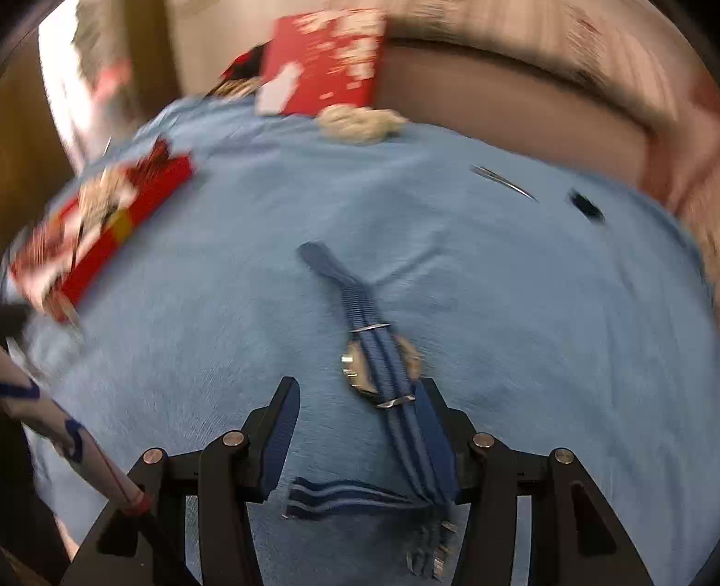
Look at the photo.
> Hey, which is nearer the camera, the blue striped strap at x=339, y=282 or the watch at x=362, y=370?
It's the watch.
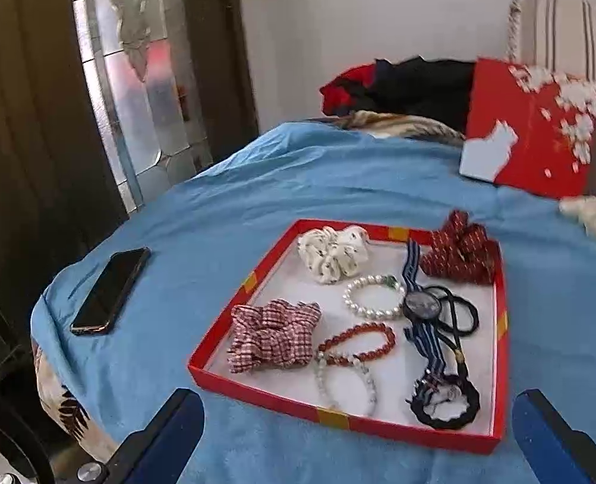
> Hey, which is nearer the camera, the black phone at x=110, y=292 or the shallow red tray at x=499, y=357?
It's the shallow red tray.
